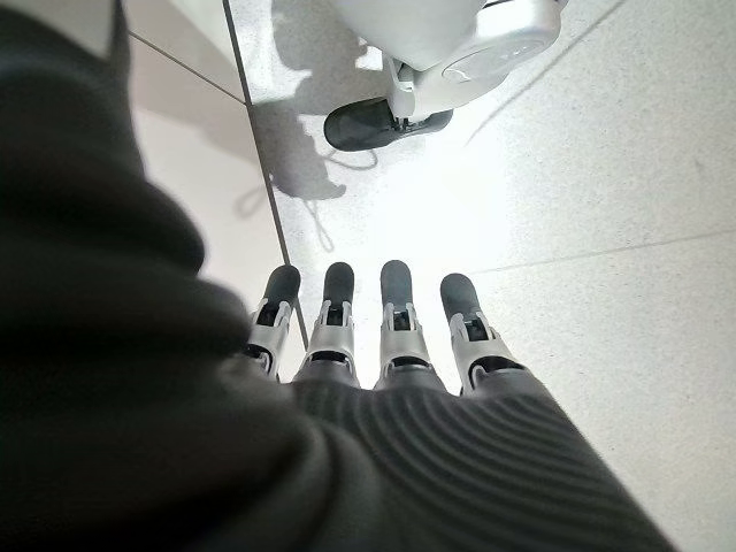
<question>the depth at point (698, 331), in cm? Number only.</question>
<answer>47.4</answer>
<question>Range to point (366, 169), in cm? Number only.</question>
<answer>47.5</answer>
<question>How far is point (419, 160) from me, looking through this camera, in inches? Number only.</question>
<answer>18.3</answer>
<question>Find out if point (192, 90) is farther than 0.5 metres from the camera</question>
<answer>No</answer>
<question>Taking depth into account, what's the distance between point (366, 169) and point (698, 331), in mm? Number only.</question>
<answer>526</answer>
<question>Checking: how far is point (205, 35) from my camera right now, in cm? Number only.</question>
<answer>32.7</answer>
